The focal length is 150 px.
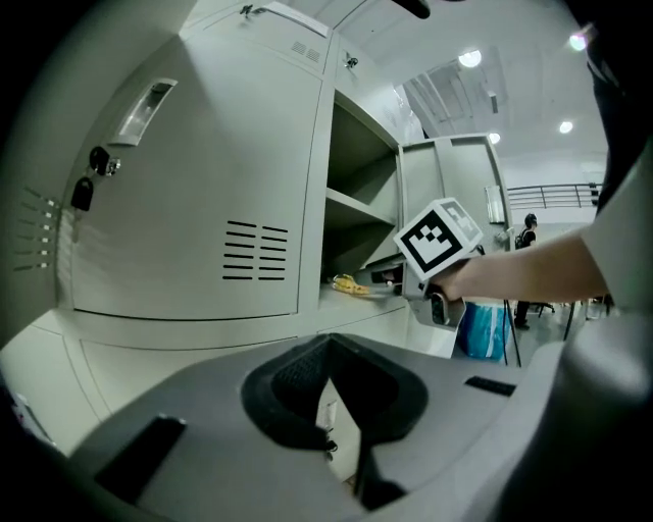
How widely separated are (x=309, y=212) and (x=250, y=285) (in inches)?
4.43

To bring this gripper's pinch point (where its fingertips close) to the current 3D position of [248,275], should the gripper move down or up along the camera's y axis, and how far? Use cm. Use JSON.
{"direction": "up", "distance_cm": 3.6}

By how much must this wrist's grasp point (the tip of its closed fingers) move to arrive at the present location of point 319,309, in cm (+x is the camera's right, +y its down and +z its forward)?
(-1.7, 1.6, 9.6)

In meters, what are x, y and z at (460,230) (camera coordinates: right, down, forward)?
(0.133, -0.028, 0.123)

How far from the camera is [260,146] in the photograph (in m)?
0.147

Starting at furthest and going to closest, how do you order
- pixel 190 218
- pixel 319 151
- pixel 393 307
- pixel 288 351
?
pixel 393 307, pixel 319 151, pixel 190 218, pixel 288 351

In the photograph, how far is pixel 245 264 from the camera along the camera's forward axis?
0.146 m

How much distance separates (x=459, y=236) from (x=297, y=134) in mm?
232

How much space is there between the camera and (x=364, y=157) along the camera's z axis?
0.442 meters

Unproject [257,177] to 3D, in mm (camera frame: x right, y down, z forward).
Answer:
(-76, -90, 149)

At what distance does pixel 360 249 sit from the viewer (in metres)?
0.524

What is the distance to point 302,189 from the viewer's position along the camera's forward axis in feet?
0.599

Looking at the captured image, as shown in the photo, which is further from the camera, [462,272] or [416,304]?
[416,304]

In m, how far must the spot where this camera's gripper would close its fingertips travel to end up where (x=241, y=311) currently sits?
0.101

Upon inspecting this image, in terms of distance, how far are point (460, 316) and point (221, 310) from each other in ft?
0.968

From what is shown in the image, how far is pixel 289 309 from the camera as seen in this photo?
175mm

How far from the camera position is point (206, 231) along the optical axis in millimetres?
123

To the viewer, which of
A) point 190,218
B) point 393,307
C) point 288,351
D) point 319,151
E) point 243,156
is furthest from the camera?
point 393,307

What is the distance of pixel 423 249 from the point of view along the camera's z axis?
152mm

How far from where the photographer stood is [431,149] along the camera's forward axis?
0.309m

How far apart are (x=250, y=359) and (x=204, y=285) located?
0.313 ft

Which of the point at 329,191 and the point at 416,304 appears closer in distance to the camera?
the point at 416,304

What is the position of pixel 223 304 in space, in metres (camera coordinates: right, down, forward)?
(-0.102, 0.045, 0.132)

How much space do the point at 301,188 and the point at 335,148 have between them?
34.1 cm

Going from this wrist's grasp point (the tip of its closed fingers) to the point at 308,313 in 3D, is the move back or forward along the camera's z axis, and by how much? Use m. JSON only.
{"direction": "forward", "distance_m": 0.081}

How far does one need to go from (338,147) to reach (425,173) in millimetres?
262

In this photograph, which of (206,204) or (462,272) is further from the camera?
(462,272)
